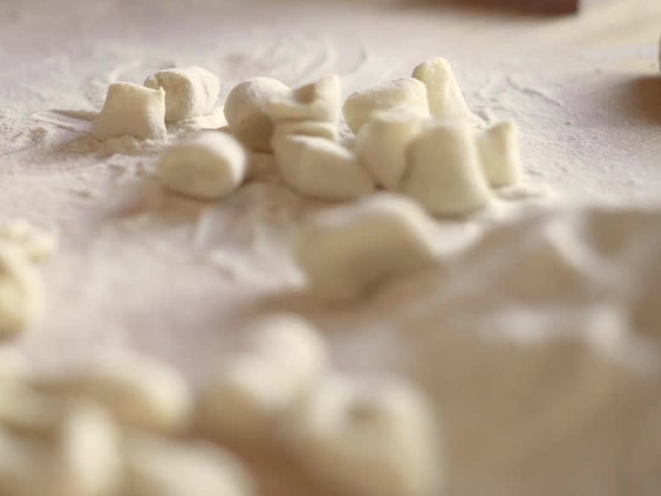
Estimate, in the real 3D scene, the distance from the dough ball @ <320, 169> to the point at <656, 170>.
(A) 10.2 centimetres (B) 5.3 centimetres
A
Tell me how far into the scene the dough ball @ <320, 169> sits, measured from the camera.
(A) 44.0 centimetres (B) 71.9 centimetres
A
From the viewpoint of this shot, is the point at <5, 144> under 62 centimetres away?
(A) No (B) Yes
B
What's the camera's distance to the point at <656, 170>?
(A) 90.7 centimetres (B) 46.3 centimetres (C) 12.1 centimetres (D) 23.7 centimetres
B
For the log: distance between the point at <5, 144> and the point at <289, 122>?
(A) 37.4 centimetres (B) 8.9 centimetres (C) 4.3 centimetres (D) 18.2 centimetres
B
Find the depth of the point at <289, 122>.
(A) 46.2 centimetres (B) 28.7 centimetres
A
I'm checking: the point at <401, 157> further than 30 centimetres from the camera?
(A) Yes (B) No
A
